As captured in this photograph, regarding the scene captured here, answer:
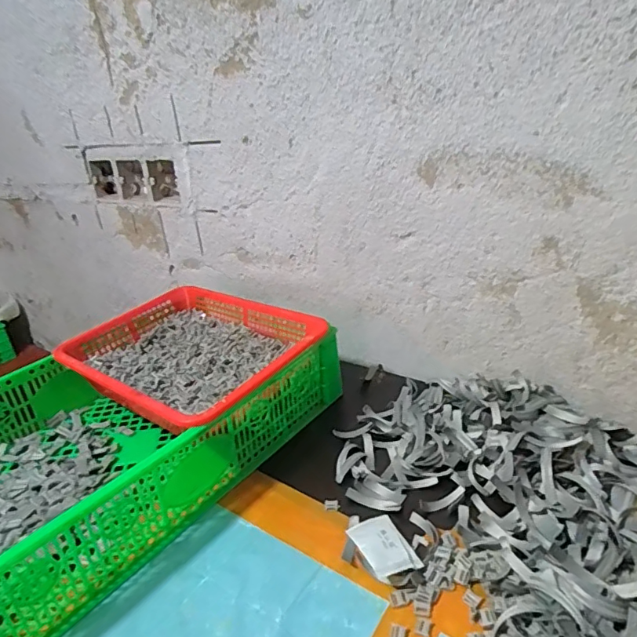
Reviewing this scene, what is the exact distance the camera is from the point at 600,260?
0.51m

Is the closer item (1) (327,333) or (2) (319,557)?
(2) (319,557)

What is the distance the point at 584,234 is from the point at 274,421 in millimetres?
387

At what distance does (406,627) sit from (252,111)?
0.61 m

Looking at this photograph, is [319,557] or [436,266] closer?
[319,557]

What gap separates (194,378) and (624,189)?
52.0cm

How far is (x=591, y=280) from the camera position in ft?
1.71

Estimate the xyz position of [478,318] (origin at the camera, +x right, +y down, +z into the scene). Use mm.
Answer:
(195, 0, 612)

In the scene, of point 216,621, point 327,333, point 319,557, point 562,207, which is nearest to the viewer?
point 216,621

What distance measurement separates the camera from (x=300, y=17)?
0.58 meters

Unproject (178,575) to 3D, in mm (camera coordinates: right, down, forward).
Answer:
(-123, 225, 441)

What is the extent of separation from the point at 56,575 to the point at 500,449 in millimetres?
416

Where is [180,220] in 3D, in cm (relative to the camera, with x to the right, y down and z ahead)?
(-24.0, -17.1, 85.7)

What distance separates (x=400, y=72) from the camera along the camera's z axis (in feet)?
1.78

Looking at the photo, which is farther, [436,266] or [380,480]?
[436,266]

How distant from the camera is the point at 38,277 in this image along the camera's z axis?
3.969ft

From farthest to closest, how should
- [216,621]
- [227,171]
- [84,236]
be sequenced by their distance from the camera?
[84,236] → [227,171] → [216,621]

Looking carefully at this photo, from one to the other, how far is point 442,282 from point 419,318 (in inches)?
2.50

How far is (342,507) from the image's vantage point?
1.638 feet

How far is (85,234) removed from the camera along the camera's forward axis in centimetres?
102.7

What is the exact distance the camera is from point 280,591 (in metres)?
0.42

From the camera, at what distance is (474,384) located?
23.35 inches

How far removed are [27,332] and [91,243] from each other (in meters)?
0.53
